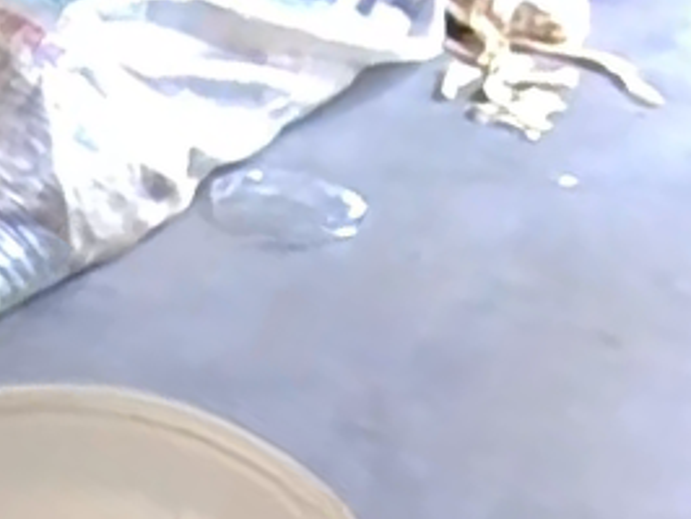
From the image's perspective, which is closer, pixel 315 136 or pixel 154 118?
pixel 154 118

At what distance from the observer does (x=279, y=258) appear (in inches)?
56.26

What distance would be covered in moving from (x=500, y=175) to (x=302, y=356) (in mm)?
444

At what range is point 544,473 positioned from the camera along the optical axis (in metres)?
1.211

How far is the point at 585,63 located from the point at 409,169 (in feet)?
1.369

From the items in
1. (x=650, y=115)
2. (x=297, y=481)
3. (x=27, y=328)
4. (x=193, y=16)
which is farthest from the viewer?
(x=650, y=115)

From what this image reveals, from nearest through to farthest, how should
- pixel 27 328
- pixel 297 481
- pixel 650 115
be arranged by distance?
pixel 297 481, pixel 27 328, pixel 650 115

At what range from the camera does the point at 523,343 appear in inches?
53.92

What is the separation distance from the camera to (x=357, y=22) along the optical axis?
73.13 inches

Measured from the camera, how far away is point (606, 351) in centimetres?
138.1

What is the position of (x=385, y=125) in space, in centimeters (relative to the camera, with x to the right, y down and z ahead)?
(4.6, -15.5, 167.5)

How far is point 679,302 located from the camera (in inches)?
58.01

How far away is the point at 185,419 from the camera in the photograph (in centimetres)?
67.8

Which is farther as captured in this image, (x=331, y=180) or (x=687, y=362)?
(x=331, y=180)

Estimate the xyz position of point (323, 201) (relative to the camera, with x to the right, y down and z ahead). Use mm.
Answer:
(-23, -61, 1501)

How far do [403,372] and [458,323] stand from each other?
0.339ft

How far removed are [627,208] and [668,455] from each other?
418 mm

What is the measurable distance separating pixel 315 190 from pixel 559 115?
0.412 meters

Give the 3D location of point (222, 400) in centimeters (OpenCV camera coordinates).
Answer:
(-10.5, 12.0, 122.9)

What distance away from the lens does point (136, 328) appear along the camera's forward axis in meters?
1.286

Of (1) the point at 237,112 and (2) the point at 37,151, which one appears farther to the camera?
(1) the point at 237,112

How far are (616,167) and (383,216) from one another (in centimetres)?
36.1

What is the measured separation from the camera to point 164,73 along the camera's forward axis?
1425 millimetres
